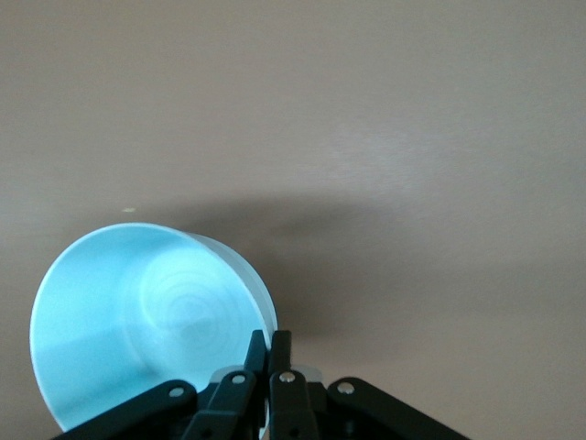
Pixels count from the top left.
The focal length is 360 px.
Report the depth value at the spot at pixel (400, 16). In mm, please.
256 mm.
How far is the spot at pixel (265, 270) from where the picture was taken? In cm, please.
The camera is 28 cm from the spot at pixel (265, 270).
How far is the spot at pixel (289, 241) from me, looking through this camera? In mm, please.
About 274 mm from the camera.
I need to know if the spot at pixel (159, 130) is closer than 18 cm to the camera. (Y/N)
N.
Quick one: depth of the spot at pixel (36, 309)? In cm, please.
Depth: 16 cm.
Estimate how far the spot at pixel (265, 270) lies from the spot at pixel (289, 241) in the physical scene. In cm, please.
Roughly 3 cm in a straight line.
